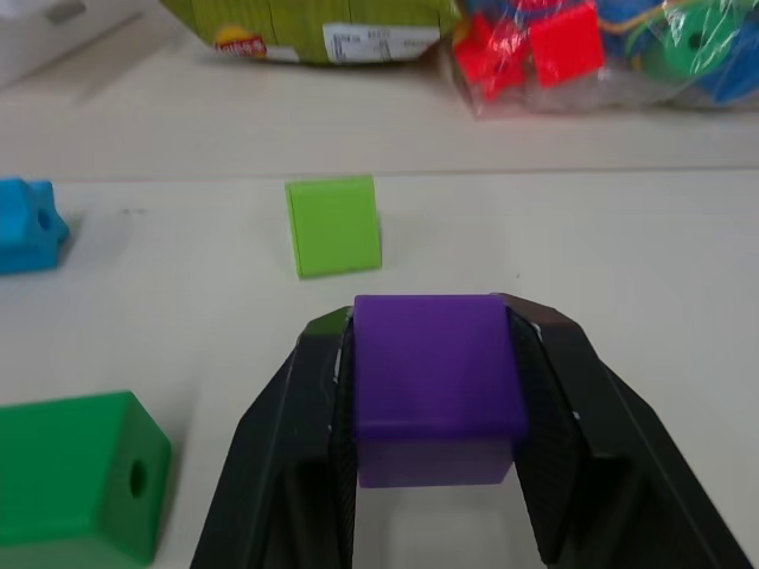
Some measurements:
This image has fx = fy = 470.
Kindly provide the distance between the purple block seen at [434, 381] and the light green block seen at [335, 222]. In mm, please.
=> About 91 mm
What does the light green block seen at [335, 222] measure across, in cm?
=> About 2.9 cm
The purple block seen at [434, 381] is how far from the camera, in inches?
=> About 3.0 in
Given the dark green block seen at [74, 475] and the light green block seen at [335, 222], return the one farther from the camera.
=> The light green block
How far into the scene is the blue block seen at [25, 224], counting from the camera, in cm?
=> About 15.4 cm
